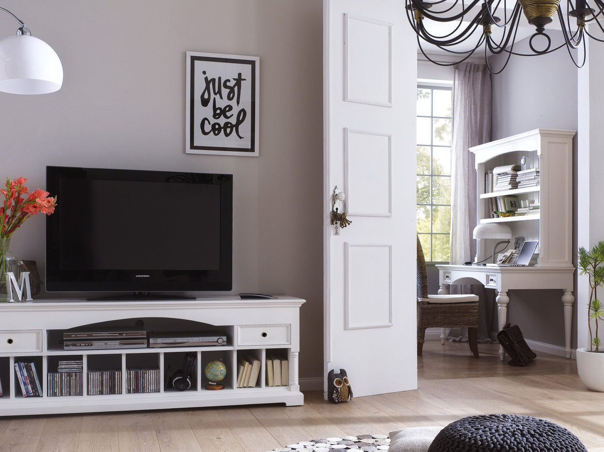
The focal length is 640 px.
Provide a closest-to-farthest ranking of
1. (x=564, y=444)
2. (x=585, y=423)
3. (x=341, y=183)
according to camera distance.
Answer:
(x=564, y=444) → (x=585, y=423) → (x=341, y=183)

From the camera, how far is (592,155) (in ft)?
14.4

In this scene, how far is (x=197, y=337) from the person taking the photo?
3.42m

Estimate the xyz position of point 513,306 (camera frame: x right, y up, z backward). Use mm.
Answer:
(1895, -723, -5785)

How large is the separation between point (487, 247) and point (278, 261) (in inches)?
116

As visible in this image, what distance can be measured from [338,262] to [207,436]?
1.27 metres

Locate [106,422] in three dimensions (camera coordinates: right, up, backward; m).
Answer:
(-0.95, -0.96, -3.12)

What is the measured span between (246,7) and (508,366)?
3134 mm

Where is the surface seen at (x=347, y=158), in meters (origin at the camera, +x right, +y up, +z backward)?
(0.27, 0.40, -3.76)

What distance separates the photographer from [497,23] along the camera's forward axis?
2.43m

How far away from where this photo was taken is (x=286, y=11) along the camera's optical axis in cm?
396

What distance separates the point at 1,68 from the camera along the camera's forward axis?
2.80 m

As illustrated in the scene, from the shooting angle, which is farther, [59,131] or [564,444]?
[59,131]

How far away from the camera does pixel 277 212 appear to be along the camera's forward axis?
3.91 m

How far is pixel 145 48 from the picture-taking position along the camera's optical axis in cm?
370

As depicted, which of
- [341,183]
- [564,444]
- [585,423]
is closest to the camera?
[564,444]

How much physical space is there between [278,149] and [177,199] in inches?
28.5

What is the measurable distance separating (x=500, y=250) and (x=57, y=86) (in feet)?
14.0

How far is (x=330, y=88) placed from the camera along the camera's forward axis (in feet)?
12.2

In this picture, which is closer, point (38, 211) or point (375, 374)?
point (38, 211)

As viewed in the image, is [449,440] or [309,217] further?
[309,217]

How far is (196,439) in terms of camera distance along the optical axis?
2.84 metres

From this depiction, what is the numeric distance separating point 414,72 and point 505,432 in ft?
8.83
